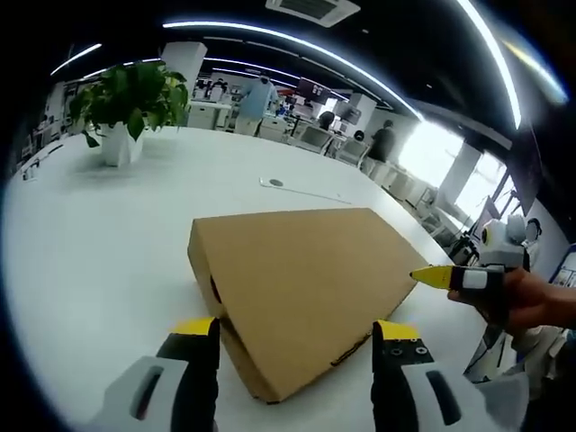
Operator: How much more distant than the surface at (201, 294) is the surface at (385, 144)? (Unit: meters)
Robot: Around 2.48 m deeper.
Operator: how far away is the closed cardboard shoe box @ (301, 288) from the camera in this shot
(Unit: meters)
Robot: 0.13 m, roughly.
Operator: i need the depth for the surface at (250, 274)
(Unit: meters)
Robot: Approximately 0.12 m.
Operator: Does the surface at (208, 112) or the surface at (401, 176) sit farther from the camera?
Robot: The surface at (401, 176) is further away.
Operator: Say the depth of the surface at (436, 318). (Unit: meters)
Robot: That's 0.29 m.
